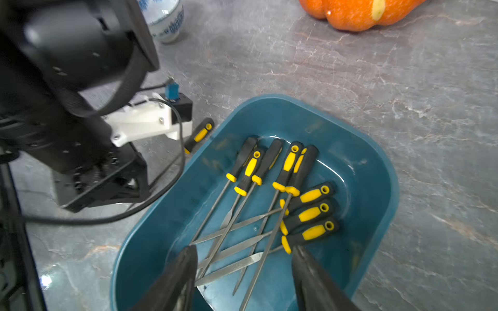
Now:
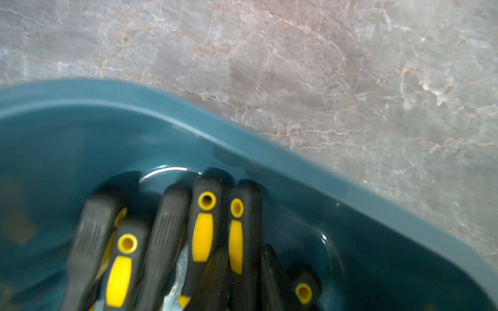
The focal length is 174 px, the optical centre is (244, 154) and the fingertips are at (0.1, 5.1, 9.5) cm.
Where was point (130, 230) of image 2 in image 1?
[258, 150]
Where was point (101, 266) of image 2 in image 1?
[246, 162]
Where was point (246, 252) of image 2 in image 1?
[302, 165]
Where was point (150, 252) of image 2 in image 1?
[263, 159]
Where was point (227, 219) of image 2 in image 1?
[299, 155]
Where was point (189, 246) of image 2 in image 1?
[282, 163]
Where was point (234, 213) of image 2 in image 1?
[302, 152]
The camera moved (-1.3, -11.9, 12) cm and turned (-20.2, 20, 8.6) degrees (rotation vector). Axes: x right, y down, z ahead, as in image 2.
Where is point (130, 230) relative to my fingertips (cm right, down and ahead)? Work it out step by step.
Same point in image 1: (258, 150)
Lens distortion: small
Corrected for the turn = (258, 150) rotated by (20.2, -20, -8.6) degrees = (188, 86)
Parallax in y = 86 - 230 = -144 px
Pixels from centre = 86 - 154 = -68 px
Depth = (focal length · move down - pixels from centre · move ahead) / parallax = (174 · (-11.9) - (-68) · 12) / (-144) = (-2070.6 - (-816)) / (-144) = -1254.6 / (-144) = 8.7 cm
Right of the camera ≈ -5.7 cm
Down from the camera ≈ 3.5 cm
Offset = (right, down, depth) - fingertips = (-5.7, 3.5, 8.7) - (0.1, 5.1, 9.5) = (-5.8, -1.6, -0.8) cm
Is that point where the fingertips would close? no
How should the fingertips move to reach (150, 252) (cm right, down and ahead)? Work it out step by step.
Same point in image 1: (263, 159)
Lens distortion: small
Corrected for the turn = (263, 159) rotated by (20.2, -20, -8.6) degrees = (196, 96)
Parallax in y = 96 - 252 = -156 px
Pixels from centre = 96 - 154 = -58 px
Depth = (focal length · move down - pixels from centre · move ahead) / parallax = (174 · (-11.9) - (-58) · 12) / (-156) = (-2070.6 - (-696)) / (-156) = -1374.6 / (-156) = 8.8 cm
Right of the camera ≈ -4.7 cm
Down from the camera ≈ 4.6 cm
Offset = (right, down, depth) - fingertips = (-4.7, 4.6, 8.8) - (0.1, 5.1, 9.5) = (-4.8, -0.5, -0.7) cm
Is that point where the fingertips would close? maybe
